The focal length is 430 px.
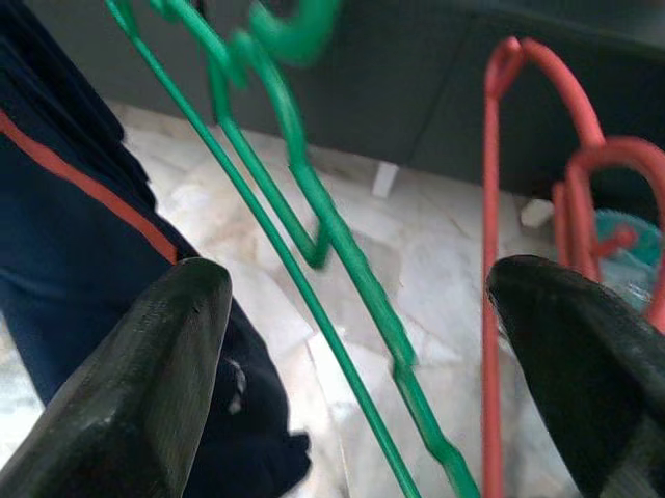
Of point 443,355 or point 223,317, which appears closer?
point 223,317

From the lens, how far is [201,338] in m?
0.077

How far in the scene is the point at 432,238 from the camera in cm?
98.8

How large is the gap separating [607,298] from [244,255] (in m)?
0.878

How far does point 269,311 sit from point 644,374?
32.89 inches

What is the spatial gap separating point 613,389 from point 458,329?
88.5cm

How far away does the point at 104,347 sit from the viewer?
6.4 cm

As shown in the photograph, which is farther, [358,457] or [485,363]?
[358,457]

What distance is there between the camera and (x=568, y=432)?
7.4 centimetres

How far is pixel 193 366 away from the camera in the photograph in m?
0.073

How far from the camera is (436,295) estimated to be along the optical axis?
0.932 meters

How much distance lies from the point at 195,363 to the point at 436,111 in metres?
0.707

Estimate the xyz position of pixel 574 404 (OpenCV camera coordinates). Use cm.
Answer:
(4.0, 2.7, 7.2)

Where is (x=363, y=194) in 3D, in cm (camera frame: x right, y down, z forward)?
(6.0, -13.0, 101.1)

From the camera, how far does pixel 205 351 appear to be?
0.079 meters

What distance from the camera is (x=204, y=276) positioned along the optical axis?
0.280ft

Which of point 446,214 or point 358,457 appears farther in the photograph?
point 446,214
